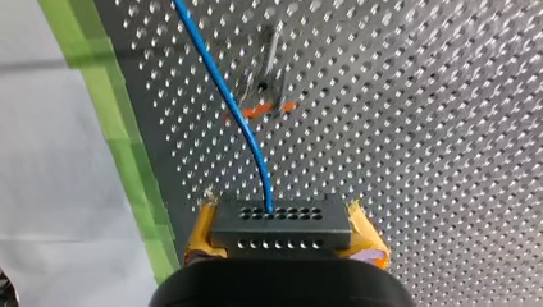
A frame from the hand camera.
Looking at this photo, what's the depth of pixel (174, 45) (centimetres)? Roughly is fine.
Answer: It's roughly 36 cm from the lens.
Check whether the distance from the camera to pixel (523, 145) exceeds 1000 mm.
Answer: no
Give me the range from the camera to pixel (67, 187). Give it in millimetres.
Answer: The depth is 473 mm.
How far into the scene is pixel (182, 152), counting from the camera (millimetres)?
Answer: About 424 mm from the camera.
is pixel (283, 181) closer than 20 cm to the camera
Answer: no
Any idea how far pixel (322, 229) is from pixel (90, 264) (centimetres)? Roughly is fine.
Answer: Best guess: 53 cm.
